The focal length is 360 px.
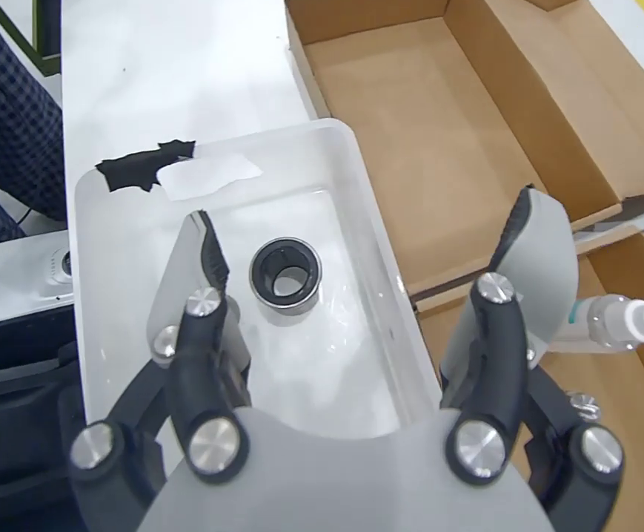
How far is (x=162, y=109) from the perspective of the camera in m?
0.375

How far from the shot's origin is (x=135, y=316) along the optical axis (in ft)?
1.054

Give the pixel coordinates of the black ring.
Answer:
[287, 274]

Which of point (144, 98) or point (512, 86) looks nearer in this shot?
point (512, 86)

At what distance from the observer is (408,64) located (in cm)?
37.9

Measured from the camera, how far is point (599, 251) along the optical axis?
31.1 centimetres

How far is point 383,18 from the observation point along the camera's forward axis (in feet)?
1.239

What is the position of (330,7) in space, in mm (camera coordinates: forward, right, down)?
(346, 5, -283)

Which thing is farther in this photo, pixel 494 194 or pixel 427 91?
pixel 427 91

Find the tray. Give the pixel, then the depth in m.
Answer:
(122, 195), 0.281 m

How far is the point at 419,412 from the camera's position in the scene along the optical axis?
271mm

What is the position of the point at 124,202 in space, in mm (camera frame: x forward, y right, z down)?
(290, -156, -51)

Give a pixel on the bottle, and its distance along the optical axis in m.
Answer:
(613, 320), 0.212 m

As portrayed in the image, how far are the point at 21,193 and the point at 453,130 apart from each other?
912mm

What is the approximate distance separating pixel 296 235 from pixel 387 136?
0.474 ft

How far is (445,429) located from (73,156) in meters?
0.428

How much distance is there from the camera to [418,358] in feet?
0.730

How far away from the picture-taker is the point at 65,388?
0.627m

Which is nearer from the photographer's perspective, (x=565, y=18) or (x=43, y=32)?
(x=565, y=18)

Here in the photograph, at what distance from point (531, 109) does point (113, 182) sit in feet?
1.263
